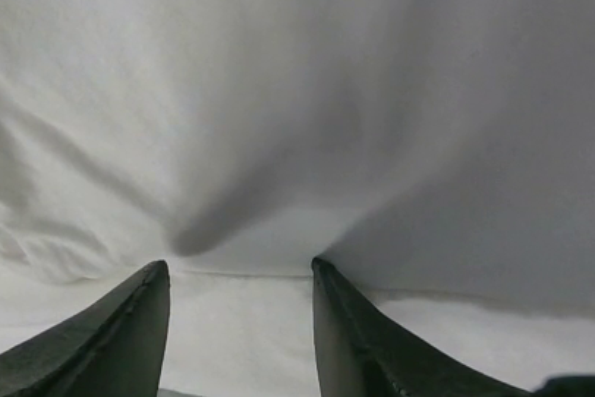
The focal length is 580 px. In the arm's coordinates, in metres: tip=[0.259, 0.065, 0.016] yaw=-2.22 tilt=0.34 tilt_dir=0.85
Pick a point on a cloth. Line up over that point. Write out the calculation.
Cloth: at (422, 71)
Spot straight below the gripper: (254, 244)
Gap right in the image: about 0.032 m
Gap up in the image: about 0.056 m
Image right, in the arm's axes = (cos(yaw), sin(yaw)) = (cos(-2.22), sin(-2.22)) = (-0.605, -0.797)
Image up, in the arm's axes = (-sin(yaw), cos(yaw)) = (0.797, -0.605)
Move = gap right * image right + gap up * image up = 0.032 * (-0.605, -0.797) + 0.056 * (0.797, -0.605) = (0.025, -0.059) m
Target = tip + move = (0.259, 0.065) + (0.025, -0.059) = (0.284, 0.006) m
Distance to move = sqrt(0.025^2 + (-0.059)^2) = 0.064 m
Lined up before moving (within 0.02 m)? 0.064 >= 0.02, so no
